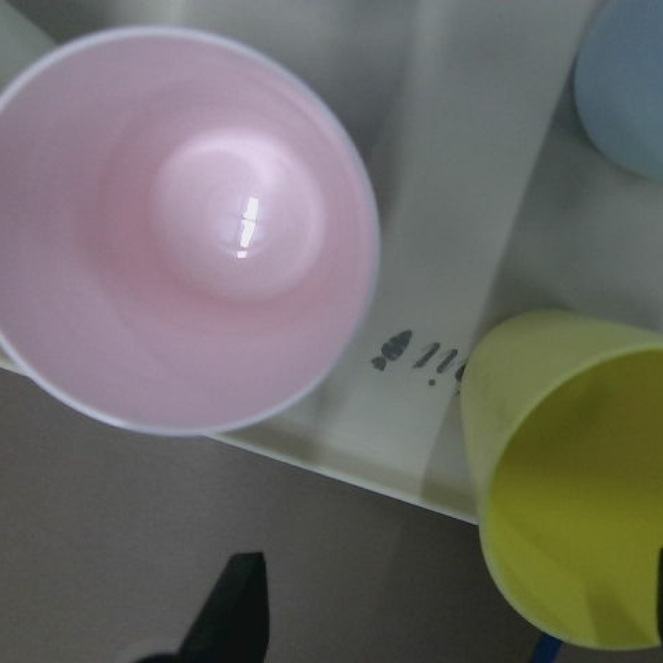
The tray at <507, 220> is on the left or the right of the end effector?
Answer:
Right.
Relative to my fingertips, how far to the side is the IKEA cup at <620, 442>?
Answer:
Right 5.6 cm.
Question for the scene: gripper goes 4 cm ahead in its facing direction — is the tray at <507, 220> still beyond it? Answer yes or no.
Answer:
Yes.
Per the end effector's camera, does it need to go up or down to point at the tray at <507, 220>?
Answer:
Up.
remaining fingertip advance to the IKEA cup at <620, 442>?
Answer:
4.9 cm.
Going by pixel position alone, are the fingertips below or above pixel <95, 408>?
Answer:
Below.
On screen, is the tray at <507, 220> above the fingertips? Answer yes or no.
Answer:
Yes.
